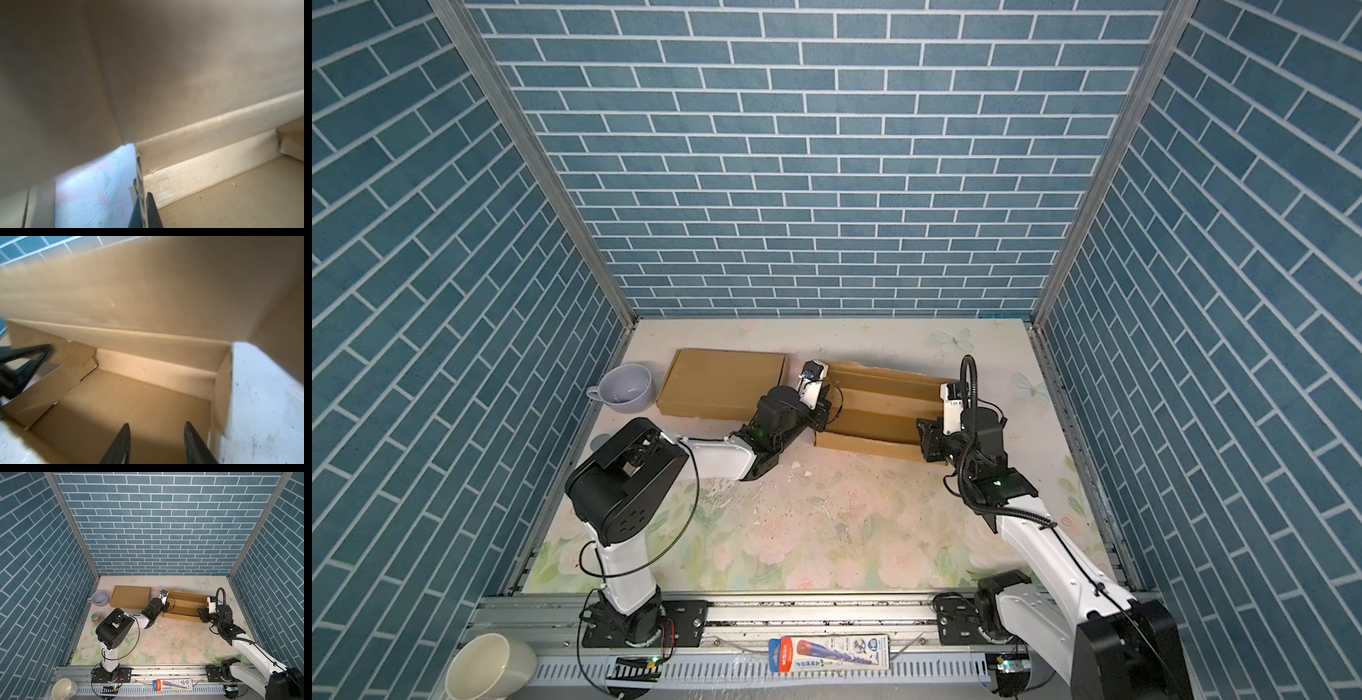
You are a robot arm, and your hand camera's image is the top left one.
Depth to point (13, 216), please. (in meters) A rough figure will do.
0.13 m, roughly.
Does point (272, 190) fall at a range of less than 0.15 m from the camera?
no
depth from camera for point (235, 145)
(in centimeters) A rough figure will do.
Somewhere near 22 cm.
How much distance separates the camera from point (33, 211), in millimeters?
Maybe 132 mm.
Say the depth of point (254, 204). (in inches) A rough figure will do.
Around 7 in.
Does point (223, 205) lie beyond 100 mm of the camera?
yes
